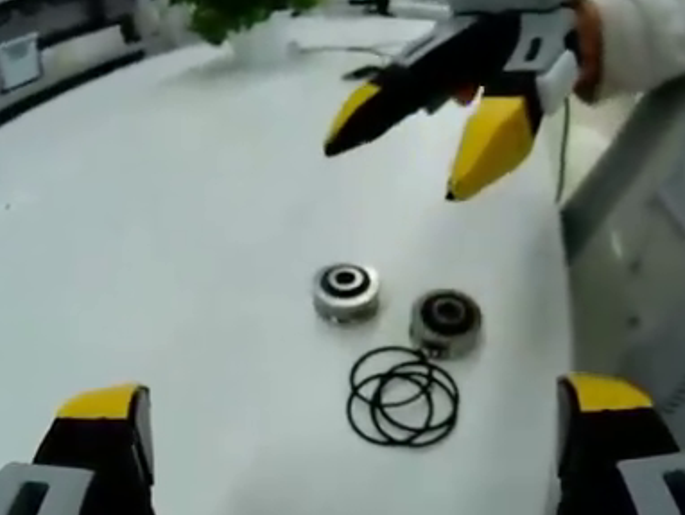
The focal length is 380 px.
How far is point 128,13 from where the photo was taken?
195.7cm

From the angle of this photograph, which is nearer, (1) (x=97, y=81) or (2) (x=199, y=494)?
(2) (x=199, y=494)

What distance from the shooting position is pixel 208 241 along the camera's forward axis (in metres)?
0.293

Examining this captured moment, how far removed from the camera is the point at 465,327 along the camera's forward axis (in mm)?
202

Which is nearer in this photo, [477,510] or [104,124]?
[477,510]

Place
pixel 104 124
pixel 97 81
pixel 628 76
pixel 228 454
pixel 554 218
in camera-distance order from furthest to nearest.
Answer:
1. pixel 97 81
2. pixel 104 124
3. pixel 554 218
4. pixel 628 76
5. pixel 228 454

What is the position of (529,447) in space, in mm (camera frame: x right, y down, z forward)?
(94, 100, 161)

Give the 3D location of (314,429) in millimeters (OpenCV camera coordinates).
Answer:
(-14, 87, 178)

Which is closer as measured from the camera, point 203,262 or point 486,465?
point 486,465

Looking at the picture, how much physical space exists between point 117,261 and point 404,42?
1.045 meters

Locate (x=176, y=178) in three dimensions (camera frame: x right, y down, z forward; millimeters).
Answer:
(-178, -81, 374)

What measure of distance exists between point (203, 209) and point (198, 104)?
13.53 inches

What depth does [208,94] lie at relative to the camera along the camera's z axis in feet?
2.034

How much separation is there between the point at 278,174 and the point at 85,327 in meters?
0.235

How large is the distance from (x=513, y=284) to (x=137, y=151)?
462 mm

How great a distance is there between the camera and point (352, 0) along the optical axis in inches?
67.60

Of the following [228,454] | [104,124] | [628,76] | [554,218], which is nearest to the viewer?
[228,454]

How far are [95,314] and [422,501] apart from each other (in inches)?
9.31

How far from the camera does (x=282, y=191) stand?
13.74 inches

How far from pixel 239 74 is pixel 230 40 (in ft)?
0.385

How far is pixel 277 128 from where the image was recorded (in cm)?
47.0

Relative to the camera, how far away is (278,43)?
75.9 cm

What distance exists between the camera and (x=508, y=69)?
0.148 metres
